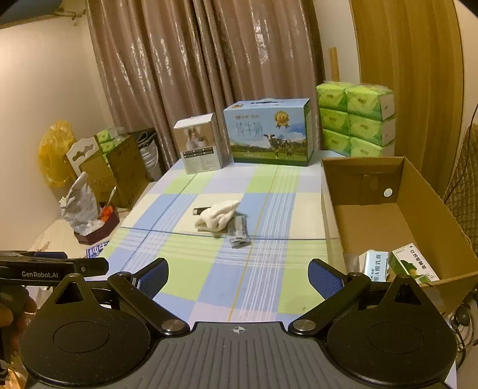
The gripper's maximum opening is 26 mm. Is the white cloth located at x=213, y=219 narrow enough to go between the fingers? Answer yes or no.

no

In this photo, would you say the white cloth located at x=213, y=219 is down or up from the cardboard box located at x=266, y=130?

down

